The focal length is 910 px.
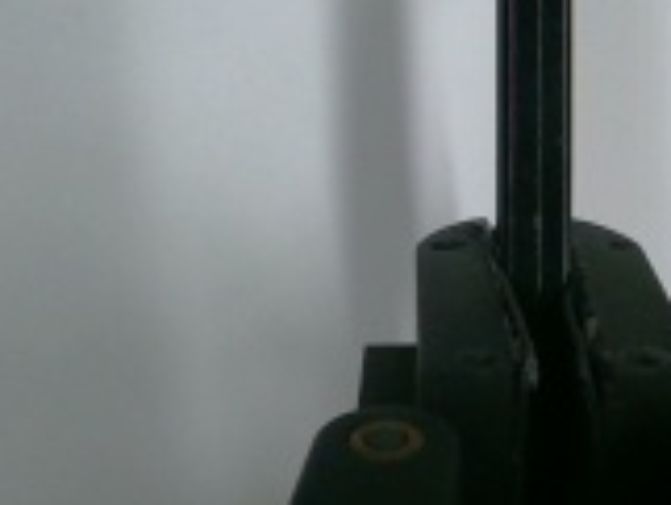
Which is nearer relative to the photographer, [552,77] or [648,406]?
[648,406]

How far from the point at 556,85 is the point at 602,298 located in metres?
0.025

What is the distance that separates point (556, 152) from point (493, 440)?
1.41 inches

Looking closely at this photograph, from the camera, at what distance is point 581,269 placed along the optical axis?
10.1cm

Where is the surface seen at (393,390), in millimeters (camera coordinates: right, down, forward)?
(6, 14, 91)

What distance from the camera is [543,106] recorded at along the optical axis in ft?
0.324

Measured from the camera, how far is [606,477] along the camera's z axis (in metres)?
0.078

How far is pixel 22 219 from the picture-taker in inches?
6.95

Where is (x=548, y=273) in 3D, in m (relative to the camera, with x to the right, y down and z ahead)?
(0.024, 0.002, 0.098)

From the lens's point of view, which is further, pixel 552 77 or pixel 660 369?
pixel 552 77

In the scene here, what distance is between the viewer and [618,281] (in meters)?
0.095

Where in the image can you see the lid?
(193, 64)

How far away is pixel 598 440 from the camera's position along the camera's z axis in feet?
0.255

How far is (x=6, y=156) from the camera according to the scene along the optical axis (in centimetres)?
17.5

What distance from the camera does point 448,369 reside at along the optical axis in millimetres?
82

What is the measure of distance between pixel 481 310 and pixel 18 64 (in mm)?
118

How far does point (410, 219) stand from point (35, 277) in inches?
2.85
